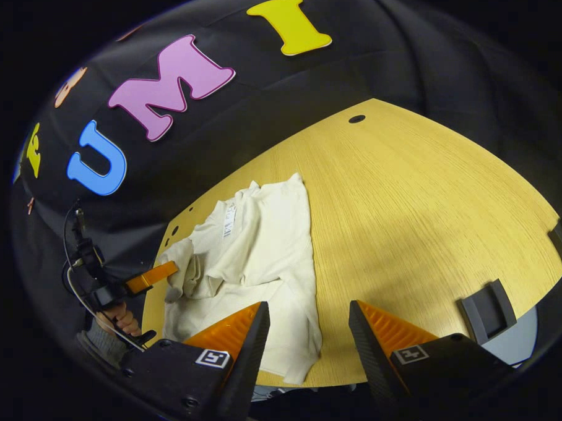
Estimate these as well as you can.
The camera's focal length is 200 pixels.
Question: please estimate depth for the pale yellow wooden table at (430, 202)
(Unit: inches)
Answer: about 8.9 in

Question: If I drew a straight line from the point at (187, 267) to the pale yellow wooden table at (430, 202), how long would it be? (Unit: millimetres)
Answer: about 491 mm

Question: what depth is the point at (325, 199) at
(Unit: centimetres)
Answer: about 36.9 cm

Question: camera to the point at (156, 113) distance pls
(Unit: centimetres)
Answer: about 46.3 cm

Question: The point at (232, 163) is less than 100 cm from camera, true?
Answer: yes

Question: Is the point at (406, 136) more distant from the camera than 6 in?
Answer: yes

